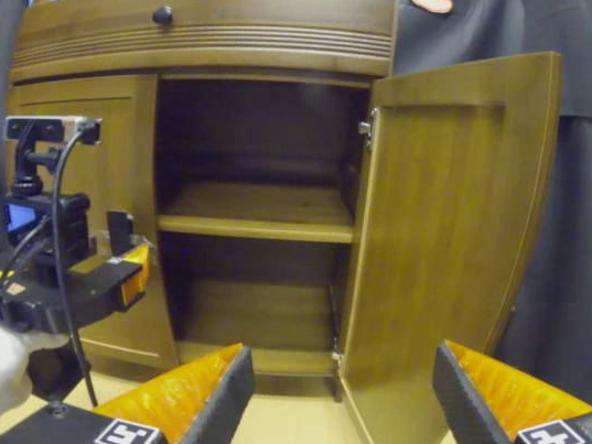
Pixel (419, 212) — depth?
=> 296 millimetres
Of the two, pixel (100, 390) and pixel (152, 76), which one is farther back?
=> pixel (100, 390)
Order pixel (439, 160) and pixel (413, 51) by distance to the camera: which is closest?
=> pixel (439, 160)
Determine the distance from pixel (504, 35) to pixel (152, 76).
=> 1096 millimetres
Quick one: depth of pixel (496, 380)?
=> 100 millimetres
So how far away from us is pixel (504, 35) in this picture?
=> 863 millimetres
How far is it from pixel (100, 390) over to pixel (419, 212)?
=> 693 millimetres
